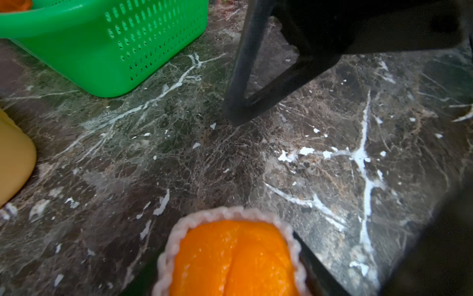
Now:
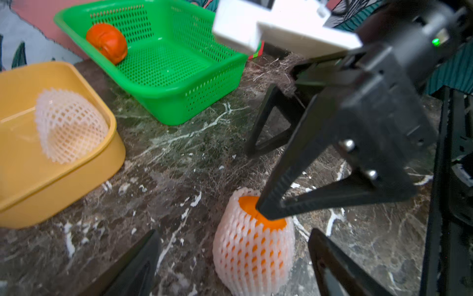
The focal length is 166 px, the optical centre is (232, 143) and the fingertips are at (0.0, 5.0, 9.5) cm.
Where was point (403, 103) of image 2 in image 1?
out of view
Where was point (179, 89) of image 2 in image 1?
[86, 8]
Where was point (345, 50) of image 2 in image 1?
out of view
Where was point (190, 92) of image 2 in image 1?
[117, 29]
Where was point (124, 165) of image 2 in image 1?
[38, 171]
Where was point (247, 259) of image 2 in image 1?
out of view
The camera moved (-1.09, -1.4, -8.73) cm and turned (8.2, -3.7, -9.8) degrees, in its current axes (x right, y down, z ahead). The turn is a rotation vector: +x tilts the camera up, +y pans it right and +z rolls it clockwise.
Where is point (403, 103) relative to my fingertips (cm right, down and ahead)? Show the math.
In image 1: out of view, so can't triangulate
Depth by eye ≈ 8.3 cm
Right of the camera = (x - centre x) × depth / focal length = (403 - 232) × 8.3 / 166 = 8.6 cm
Down from the camera = (y - centre y) × depth / focal length = (103 - 143) × 8.3 / 166 = -2.0 cm
Offset = (right, down, depth) - fingertips = (8.6, -2.0, 8.3) - (0.0, 5.0, 9.5) = (8.6, -7.0, -1.2) cm
Between the fingers? no
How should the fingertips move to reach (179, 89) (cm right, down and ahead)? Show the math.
In image 1: (86, 8)
Lens distortion: small
Without the rotation = (86, 8) rotated by (-8.2, 3.7, 9.8) degrees = (136, 30)
Parallax in y = 30 - 89 = -59 px
Pixels from centre = 30 - 143 = -113 px
Depth = (focal length × move down - pixels from centre × move ahead) / parallax = (166 × (-1.4) - (-113) × (-8.73)) / (-59) = (-232.4 - 986.49) / (-59) = -1218.89 / (-59) = 20.7 cm
Right of the camera ≈ -6.6 cm
Down from the camera ≈ -6.3 cm
Offset = (right, down, depth) - fingertips = (-6.6, -6.3, 20.7) - (0.0, 5.0, 9.5) = (-6.6, -11.3, 11.2) cm
Between the fingers? no
